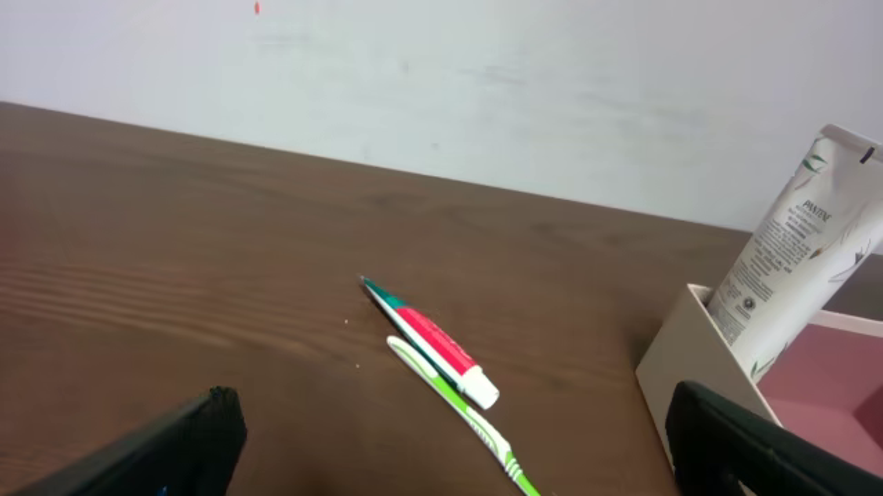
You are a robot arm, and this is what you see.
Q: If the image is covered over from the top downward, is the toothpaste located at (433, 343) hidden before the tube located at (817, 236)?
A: no
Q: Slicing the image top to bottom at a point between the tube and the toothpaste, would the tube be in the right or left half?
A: right
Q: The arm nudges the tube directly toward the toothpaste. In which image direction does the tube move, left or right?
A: left
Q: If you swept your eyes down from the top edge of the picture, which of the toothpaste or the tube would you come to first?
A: the tube
